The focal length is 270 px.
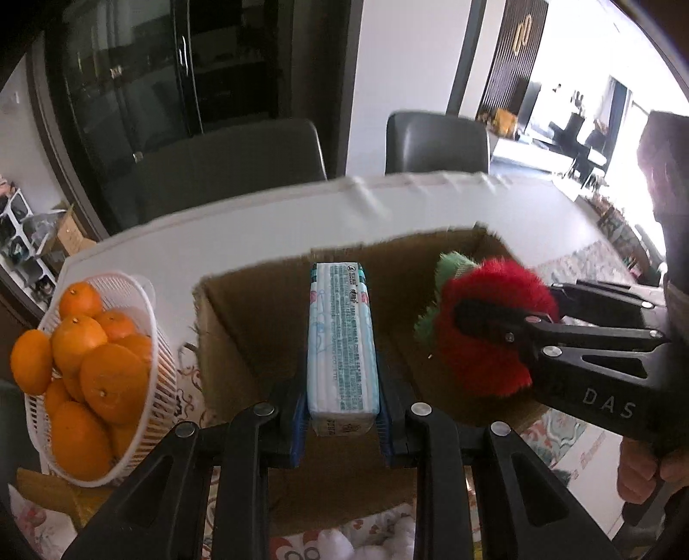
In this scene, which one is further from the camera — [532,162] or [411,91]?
[532,162]

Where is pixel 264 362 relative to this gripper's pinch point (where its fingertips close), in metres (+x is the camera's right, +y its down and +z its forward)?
(-0.076, 0.033, 0.116)

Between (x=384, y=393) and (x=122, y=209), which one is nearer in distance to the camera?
(x=384, y=393)

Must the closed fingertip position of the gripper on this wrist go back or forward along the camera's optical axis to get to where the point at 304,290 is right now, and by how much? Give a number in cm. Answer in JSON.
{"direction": "forward", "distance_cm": 4.9}

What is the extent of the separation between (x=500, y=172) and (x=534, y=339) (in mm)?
2895

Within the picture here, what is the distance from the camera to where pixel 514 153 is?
2.00 metres

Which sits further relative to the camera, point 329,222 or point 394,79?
point 394,79

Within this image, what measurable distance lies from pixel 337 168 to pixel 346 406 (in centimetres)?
146.5

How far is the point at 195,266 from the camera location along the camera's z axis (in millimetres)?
340

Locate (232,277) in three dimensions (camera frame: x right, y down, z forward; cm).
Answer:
(-6.6, -1.0, 15.1)

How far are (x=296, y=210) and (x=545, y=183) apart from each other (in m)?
0.84

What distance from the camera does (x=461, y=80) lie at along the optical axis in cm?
189.3

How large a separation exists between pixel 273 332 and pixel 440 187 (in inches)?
18.51

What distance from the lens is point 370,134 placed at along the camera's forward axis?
122.1 centimetres

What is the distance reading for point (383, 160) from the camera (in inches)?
54.94

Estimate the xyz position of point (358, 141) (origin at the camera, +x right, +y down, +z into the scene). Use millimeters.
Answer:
(90, -804, 1237)

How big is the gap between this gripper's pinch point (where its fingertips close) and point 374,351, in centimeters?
3.7

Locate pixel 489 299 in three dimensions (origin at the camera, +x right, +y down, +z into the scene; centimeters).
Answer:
(7.1, 0.3, 11.3)

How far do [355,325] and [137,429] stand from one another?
20.9 centimetres

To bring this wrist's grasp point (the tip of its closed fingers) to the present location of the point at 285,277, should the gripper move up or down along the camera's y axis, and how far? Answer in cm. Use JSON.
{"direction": "up", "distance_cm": 4.4}

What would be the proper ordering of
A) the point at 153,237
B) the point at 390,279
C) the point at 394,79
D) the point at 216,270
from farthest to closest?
the point at 394,79 → the point at 153,237 → the point at 216,270 → the point at 390,279

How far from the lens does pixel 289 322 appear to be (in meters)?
0.20

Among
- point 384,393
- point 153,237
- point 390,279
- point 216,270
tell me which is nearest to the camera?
point 384,393

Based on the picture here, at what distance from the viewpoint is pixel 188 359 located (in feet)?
0.87

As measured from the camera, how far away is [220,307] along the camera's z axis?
0.16 m

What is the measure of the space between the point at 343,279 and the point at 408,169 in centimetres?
54.8

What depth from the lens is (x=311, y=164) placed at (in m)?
0.45
